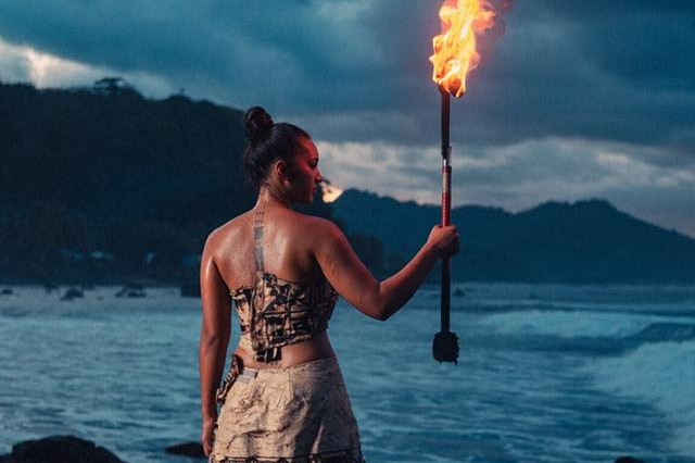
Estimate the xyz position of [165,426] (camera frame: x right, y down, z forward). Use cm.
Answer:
(-207, 222, 1292)

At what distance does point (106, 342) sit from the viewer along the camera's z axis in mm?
27000

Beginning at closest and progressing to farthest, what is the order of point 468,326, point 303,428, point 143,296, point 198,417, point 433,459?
point 303,428 < point 433,459 < point 198,417 < point 468,326 < point 143,296

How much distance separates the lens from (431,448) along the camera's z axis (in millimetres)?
12523

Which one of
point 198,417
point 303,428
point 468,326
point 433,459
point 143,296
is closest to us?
point 303,428

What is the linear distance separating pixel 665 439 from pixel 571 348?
1953 cm

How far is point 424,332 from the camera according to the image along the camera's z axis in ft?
131

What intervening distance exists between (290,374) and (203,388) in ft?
1.38

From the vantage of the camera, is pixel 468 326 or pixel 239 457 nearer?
pixel 239 457

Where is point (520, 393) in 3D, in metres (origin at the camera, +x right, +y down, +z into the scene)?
(2.90, 2.72, 19.00)

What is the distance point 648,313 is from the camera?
6406cm

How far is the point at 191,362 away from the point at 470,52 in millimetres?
19087

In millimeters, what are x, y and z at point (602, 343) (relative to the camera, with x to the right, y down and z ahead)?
(8244, 3639, 36781)

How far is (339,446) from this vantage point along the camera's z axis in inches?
133

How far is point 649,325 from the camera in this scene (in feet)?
141

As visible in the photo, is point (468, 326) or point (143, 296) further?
point (143, 296)

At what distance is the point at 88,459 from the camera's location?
898 centimetres

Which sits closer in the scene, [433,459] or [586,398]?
[433,459]

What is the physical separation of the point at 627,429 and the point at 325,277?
13062 mm

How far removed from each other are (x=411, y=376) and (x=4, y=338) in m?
11.1

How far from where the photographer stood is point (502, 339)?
123 feet

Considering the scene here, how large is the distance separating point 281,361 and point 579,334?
39279 millimetres

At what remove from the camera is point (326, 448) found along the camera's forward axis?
3363 mm
